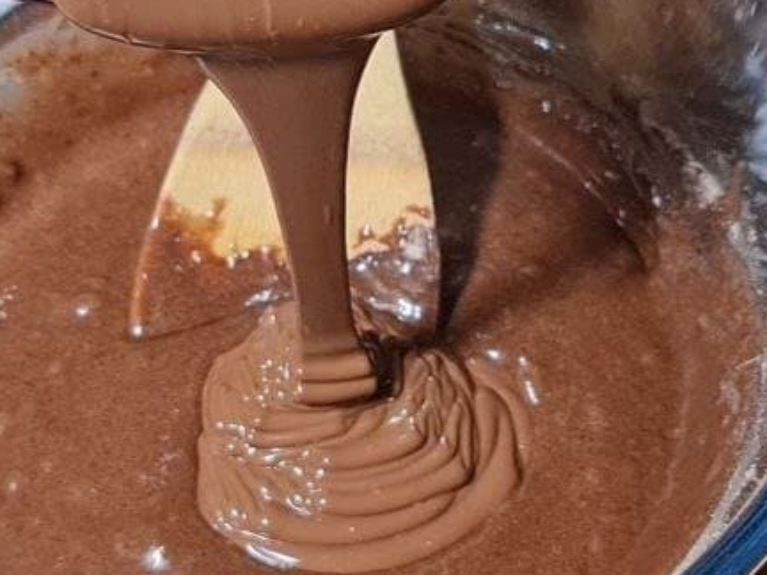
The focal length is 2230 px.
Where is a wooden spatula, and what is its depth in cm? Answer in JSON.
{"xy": [247, 206], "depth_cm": 45.5}
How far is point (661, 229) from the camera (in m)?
0.452
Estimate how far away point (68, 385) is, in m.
0.437
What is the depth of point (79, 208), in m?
0.466
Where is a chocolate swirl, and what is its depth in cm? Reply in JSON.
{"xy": [354, 456], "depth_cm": 41.5}
